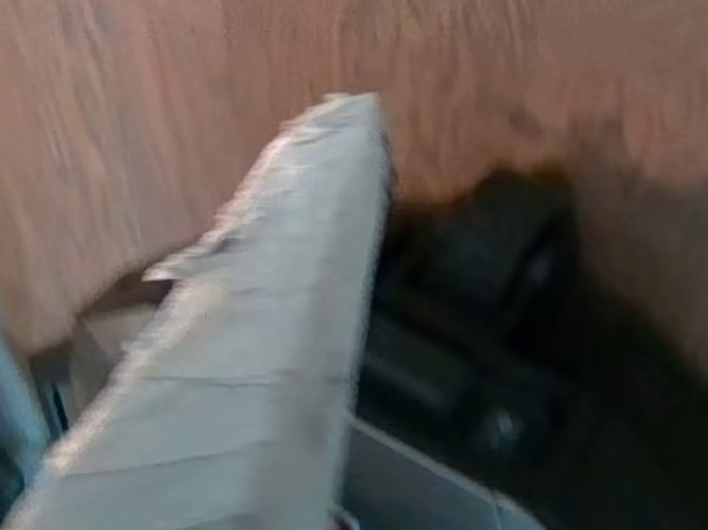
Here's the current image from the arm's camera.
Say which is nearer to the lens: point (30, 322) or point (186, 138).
point (186, 138)
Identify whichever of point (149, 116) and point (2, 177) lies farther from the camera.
point (2, 177)
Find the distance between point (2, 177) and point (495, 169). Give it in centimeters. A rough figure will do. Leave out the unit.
66
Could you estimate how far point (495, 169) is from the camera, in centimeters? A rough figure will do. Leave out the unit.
66
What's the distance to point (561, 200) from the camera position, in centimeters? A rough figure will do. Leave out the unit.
59
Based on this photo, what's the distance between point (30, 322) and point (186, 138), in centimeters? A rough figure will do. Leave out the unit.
53
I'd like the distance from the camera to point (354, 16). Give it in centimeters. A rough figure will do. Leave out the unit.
66
